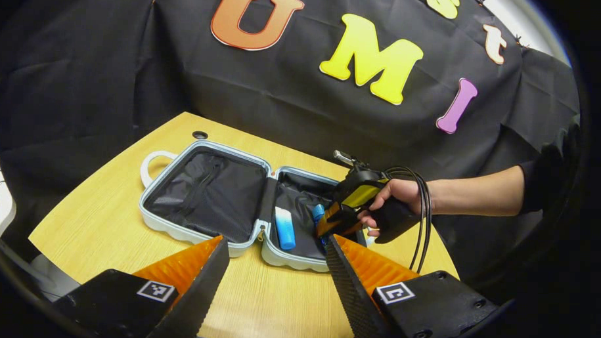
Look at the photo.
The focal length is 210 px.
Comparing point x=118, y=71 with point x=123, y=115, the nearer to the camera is point x=118, y=71.
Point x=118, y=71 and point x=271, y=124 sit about six hundred forty-two millimetres from each other.
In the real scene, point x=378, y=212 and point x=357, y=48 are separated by five hundred ninety-nine millimetres, point to point.
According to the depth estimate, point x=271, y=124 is seven hundred thirty-six millimetres from the camera.
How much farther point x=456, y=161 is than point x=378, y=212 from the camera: five hundred seven millimetres.
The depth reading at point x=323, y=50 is five hundred eighty-six millimetres.
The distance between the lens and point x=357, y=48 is five hundred seventy-six millimetres.
